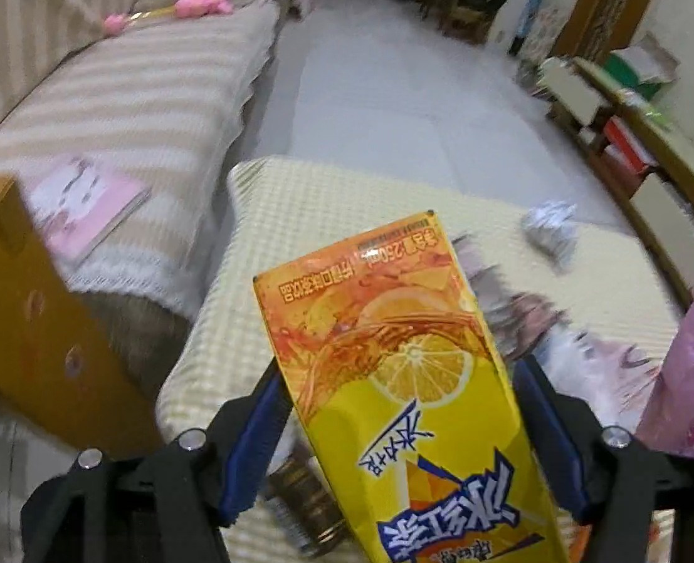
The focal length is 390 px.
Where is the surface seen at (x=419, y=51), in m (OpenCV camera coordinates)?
(0.430, -1.504, 2.173)

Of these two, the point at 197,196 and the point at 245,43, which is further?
the point at 245,43

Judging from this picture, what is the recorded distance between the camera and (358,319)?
10.0 centimetres

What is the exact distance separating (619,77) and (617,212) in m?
0.823

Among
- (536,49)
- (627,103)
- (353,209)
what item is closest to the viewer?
(353,209)

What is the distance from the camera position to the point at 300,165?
43.3 cm

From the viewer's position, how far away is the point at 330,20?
2361 mm

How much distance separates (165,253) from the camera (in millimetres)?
423

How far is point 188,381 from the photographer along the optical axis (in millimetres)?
257

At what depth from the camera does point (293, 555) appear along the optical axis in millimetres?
197

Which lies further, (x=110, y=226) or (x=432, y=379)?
(x=110, y=226)

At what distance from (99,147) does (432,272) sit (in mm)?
623

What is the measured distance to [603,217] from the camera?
1305 mm

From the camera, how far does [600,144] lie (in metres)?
1.434

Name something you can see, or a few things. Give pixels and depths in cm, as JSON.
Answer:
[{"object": "yellow drink carton", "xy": [415, 421], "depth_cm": 9.2}, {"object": "striped sofa", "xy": [114, 89], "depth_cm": 62.6}]

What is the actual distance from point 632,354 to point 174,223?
0.513 metres

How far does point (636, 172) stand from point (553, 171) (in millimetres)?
374

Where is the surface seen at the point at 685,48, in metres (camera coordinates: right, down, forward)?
(1.639, -1.175, 1.086)
